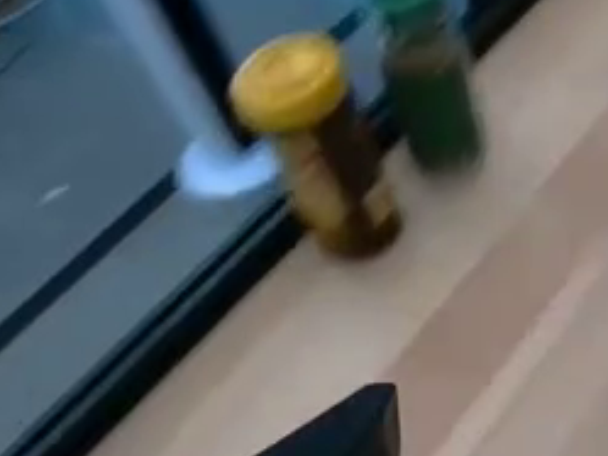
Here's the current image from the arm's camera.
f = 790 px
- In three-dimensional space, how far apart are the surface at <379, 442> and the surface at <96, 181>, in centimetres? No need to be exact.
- ~210 cm
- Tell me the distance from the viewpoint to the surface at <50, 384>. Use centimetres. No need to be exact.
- ~169 cm
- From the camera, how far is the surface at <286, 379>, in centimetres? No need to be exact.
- ~39 cm
